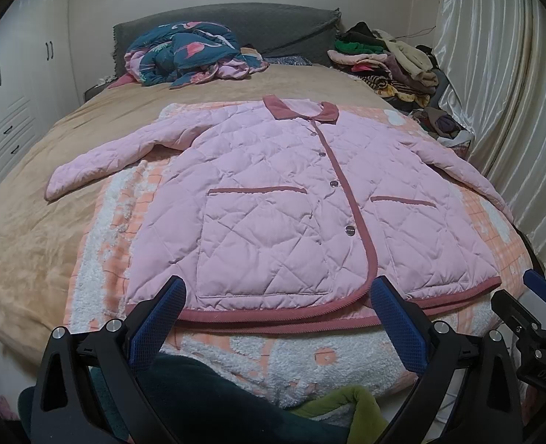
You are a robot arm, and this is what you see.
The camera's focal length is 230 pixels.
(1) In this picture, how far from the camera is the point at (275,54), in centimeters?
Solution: 161.0 centimeters from the camera.
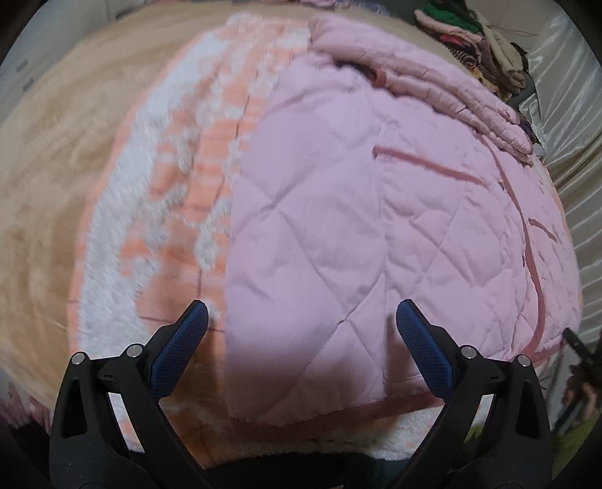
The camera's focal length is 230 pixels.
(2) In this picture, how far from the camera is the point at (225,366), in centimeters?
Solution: 10.4 centimeters from the camera.
